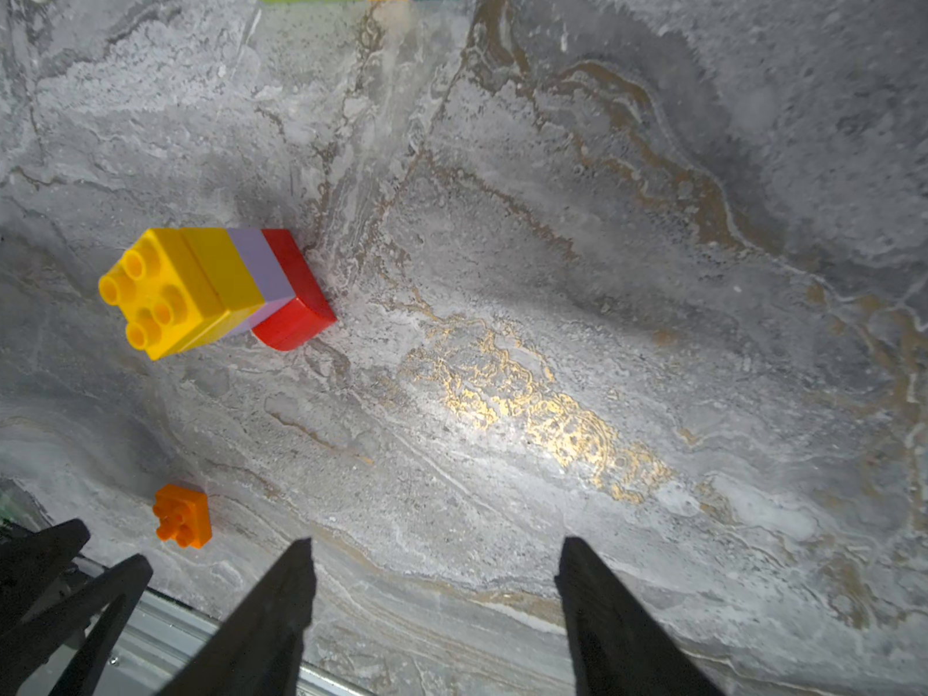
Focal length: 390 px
| the block located at x=181, y=508 breadth | 2.9 cm |
| the block located at x=181, y=508 camera range | 23.6 cm |
